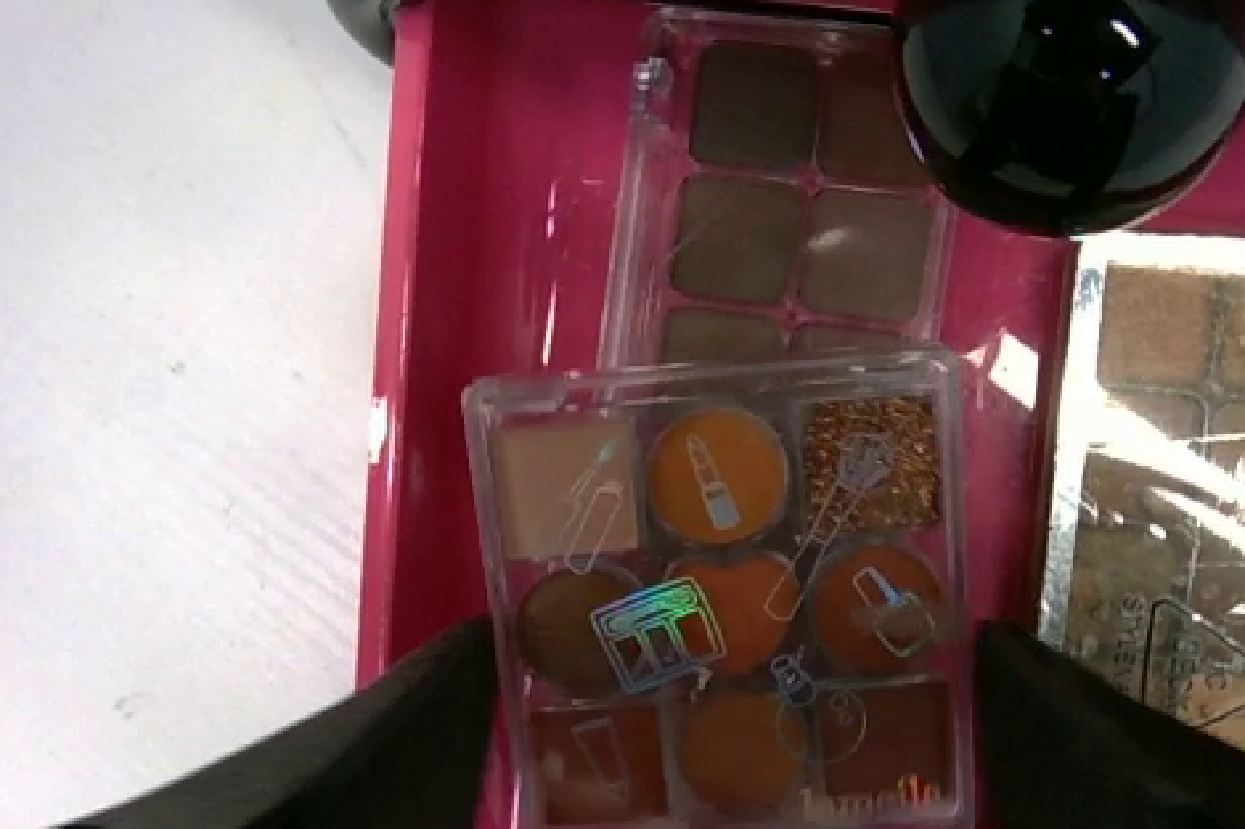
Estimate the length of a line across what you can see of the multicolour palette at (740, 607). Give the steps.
Actual size ≈ 6.5 cm
Edge pixels: (499, 625), (961, 592)
Size in pixels = √((961 - 499)² + (625 - 592)²) = 463 px
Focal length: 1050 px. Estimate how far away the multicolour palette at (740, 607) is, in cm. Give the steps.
Depth = focal length · actual size / size in pixels = 1050 · 6.5 / 463 = 14.7 cm
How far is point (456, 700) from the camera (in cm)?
12.9
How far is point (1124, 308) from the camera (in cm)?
16.1
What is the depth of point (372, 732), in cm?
10.2
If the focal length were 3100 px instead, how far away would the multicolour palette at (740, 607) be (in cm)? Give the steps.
Depth = focal length · actual size / size in pixels = 3100 · 6.5 / 463 = 43.5 cm
